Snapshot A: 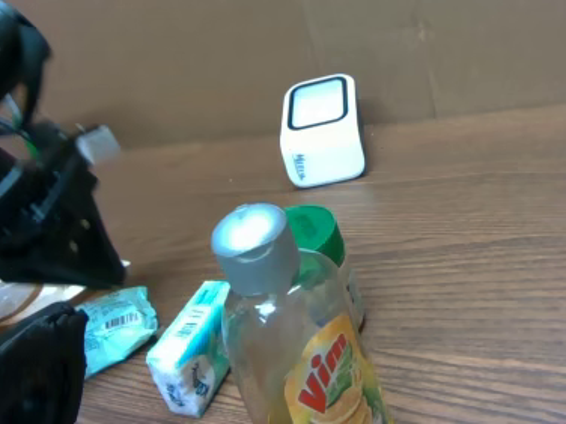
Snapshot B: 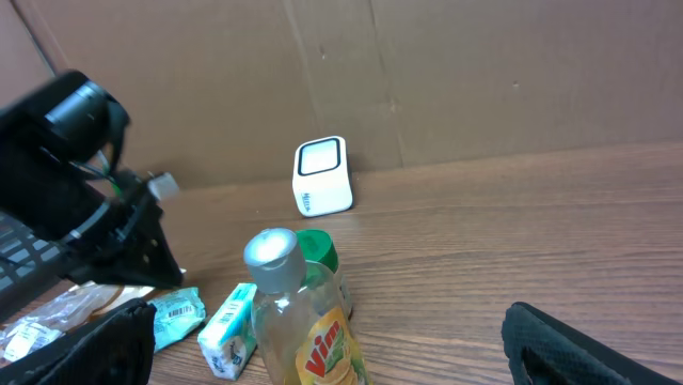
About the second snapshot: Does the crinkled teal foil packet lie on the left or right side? left
